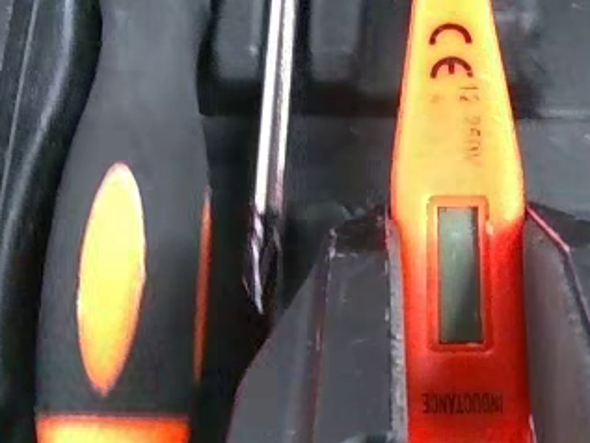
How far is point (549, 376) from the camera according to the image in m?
0.073

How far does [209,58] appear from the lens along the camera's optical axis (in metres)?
0.125

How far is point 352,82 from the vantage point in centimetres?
12.3

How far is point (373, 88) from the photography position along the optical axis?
0.124 m

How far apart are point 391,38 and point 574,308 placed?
0.070m

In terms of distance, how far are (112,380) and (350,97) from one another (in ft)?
0.190

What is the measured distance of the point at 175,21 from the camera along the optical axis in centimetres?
12.2

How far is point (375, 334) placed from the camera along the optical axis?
0.068m

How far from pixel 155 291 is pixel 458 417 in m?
0.047

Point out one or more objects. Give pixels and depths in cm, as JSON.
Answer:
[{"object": "small all-orange screwdriver", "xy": [455, 226], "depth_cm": 8.7}, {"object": "black-and-orange-handled screwdriver", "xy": [127, 244], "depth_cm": 10.9}]

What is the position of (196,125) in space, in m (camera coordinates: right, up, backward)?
(-0.015, 0.015, -0.118)

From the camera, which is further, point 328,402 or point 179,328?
point 179,328

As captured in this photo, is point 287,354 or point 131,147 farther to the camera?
point 131,147

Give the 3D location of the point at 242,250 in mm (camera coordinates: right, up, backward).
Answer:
(-8, -5, -121)

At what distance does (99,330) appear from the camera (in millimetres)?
106

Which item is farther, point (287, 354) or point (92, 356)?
point (92, 356)

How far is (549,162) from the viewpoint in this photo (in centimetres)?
12.7
